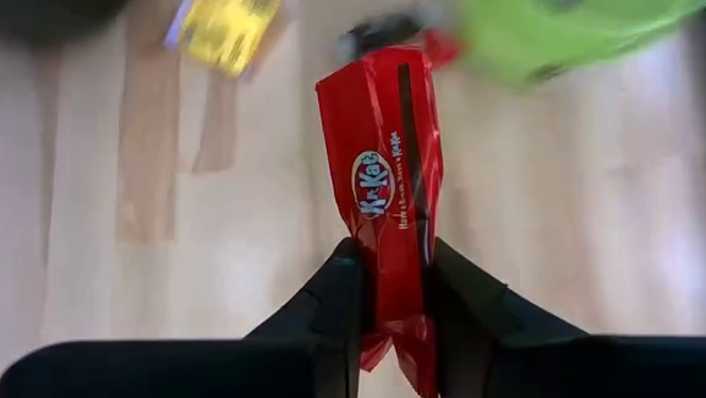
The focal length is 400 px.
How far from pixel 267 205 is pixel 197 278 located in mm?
72

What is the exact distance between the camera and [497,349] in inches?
2.40

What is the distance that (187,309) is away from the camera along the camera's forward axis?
0.286 m

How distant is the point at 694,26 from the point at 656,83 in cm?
7.3

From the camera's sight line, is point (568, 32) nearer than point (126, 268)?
Yes

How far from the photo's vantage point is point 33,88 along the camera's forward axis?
30.0 centimetres

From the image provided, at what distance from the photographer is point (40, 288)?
0.919ft

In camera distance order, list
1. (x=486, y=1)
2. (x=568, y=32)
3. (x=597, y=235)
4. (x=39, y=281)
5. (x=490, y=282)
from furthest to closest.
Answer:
(x=597, y=235)
(x=39, y=281)
(x=486, y=1)
(x=568, y=32)
(x=490, y=282)

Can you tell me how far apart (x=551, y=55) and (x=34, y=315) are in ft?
1.277

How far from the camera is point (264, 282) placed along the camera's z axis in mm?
294

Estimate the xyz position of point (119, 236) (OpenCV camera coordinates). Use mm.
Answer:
(-168, 27, 290)

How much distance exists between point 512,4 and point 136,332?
325mm

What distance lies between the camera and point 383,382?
29.0 centimetres

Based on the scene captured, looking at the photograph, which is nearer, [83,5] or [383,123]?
[383,123]

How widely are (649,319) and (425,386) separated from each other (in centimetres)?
31.8

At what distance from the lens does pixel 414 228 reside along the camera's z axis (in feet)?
0.310

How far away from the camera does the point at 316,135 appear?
0.314 m

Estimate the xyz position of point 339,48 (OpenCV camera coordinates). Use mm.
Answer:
(-11, -124, 326)

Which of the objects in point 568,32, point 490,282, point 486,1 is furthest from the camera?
point 486,1

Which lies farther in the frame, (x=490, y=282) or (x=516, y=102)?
(x=516, y=102)

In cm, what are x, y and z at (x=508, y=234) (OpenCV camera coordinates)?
(12.4, 2.8, 31.4)

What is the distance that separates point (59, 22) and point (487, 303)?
32.8 centimetres

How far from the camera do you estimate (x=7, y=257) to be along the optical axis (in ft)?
0.922
